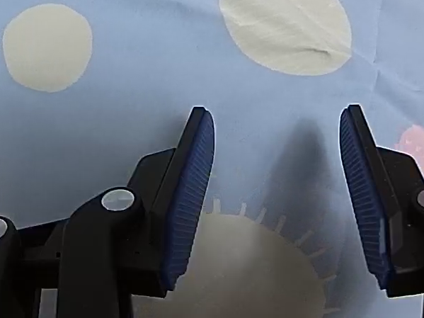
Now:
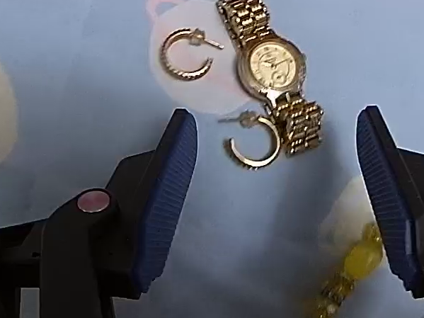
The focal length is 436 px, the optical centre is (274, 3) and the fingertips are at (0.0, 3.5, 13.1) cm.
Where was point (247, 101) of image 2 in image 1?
out of view
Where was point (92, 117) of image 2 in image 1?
[406, 29]
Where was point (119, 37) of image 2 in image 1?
out of view
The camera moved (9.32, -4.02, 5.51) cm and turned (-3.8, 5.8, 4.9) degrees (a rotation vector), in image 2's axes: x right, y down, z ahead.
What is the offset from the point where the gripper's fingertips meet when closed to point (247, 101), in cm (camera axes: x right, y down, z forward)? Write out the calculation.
Same point in image 1: out of view, so can't triangulate
Depth by eye ~ 14.0 cm
Right of the camera = (x - centre x) * depth / focal length = (247 - 274) * 14.0 / 436 = -0.9 cm
Down from the camera = (y - centre y) * depth / focal length = (101 - 3) * 14.0 / 436 = 3.1 cm
Offset = (right, down, depth) - fingertips = (-0.9, 3.1, 14.0) - (0.0, 3.5, 13.1) = (-0.9, -0.4, 0.9) cm
Is that point where the fingertips would close? maybe
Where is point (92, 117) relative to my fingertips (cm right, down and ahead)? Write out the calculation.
Same point in image 1: (406, 29)
Lens distortion: too large to triangulate
Depth by eye ~ 12.4 cm
Right of the camera ~ -5.7 cm
Down from the camera ~ 3.5 cm
Offset = (right, down, depth) - fingertips = (-5.7, 3.5, 12.4) - (0.0, 3.5, 13.1) = (-5.7, 0.0, -0.7) cm
Is that point where the fingertips would close? no
